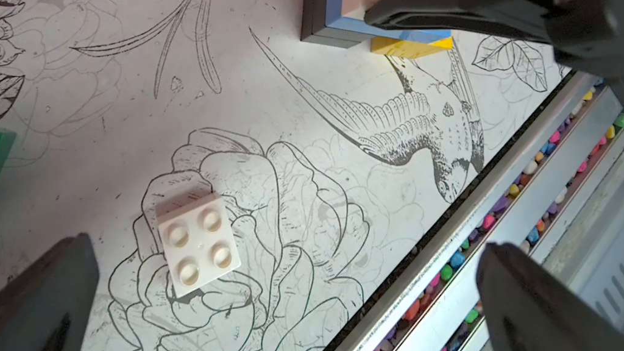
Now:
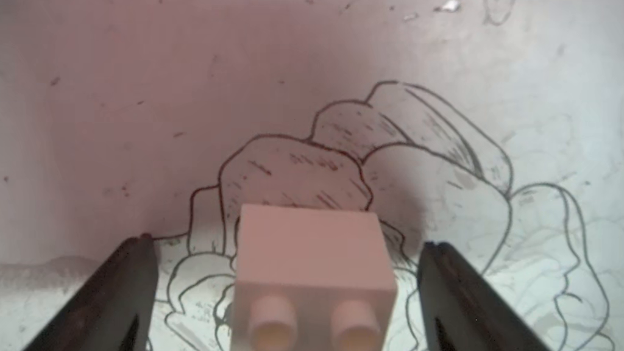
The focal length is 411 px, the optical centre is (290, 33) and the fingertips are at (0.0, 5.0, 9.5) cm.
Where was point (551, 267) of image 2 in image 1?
[304, 179]
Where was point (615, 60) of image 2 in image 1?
[266, 85]
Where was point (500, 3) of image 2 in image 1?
[216, 85]
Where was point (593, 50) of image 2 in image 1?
[257, 86]
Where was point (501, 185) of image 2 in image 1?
[259, 152]
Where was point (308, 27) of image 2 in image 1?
[153, 125]
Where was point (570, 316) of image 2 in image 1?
[330, 201]
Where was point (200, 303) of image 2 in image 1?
[157, 293]
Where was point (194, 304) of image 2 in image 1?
[154, 295]
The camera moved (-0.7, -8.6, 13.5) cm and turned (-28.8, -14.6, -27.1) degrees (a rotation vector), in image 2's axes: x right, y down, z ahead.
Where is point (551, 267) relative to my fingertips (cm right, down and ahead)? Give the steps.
In image 1: (304, 179)
Lens distortion: small
With the camera's turn undone = (304, 179) rotated by (28.8, 14.6, 27.1) degrees = (388, -11)
Shift in y = -11 - 267 = -278 px
Pixels from centre = -11 - 33 = -44 px
Depth = (focal length * move down - pixels from centre * move ahead) / shift = (411 * (-8.6) - (-44) * 13.5) / (-278) = (-3534.6 - (-594)) / (-278) = -2940.6 / (-278) = 10.6 cm
Right of the camera: about 6.8 cm
Down from the camera: about 5.7 cm
Offset = (right, down, depth) - fingertips = (6.8, 5.7, 10.6) - (0.0, 5.0, 9.5) = (6.8, 0.7, 1.1) cm
Would closing now pinch that exact spot? no
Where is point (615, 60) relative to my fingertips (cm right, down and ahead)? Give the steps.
In image 1: (266, 85)
Lens distortion: small
With the camera's turn undone = (266, 85) rotated by (28.8, 14.6, 27.1) degrees = (401, -115)
Shift in x = 401 - 615 = -214 px
Pixels from centre = 401 - 290 = 111 px
Depth = (focal length * move right - pixels from centre * move ahead) / shift = (411 * (-0.7) - 111 * 13.5) / (-214) = (-287.7 - 1498.5) / (-214) = -1786.2 / (-214) = 8.3 cm
Right of the camera = (x - centre x) * depth / focal length = (615 - 290) * 8.3 / 411 = 6.6 cm
Down from the camera = (y - centre y) * depth / focal length = (60 - 33) * 8.3 / 411 = 0.5 cm
Offset = (right, down, depth) - fingertips = (6.6, 0.5, 8.3) - (0.0, 5.0, 9.5) = (6.6, -4.5, -1.2) cm
Would closing now pinch that exact spot? no
